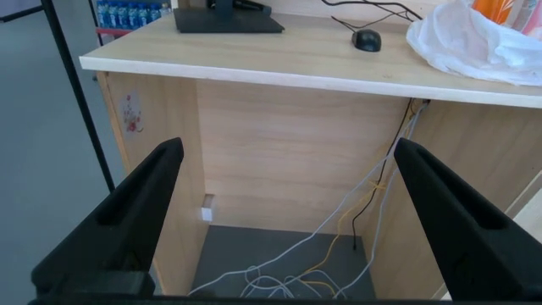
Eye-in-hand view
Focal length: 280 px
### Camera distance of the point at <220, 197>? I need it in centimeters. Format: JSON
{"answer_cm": 122}

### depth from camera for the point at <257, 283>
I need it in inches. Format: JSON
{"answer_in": 45}

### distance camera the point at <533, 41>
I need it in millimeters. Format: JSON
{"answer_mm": 373}

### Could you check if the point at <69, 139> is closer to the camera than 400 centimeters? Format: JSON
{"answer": true}

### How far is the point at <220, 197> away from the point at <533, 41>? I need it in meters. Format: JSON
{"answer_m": 1.08}

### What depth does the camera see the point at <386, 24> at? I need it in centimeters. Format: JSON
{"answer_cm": 73}

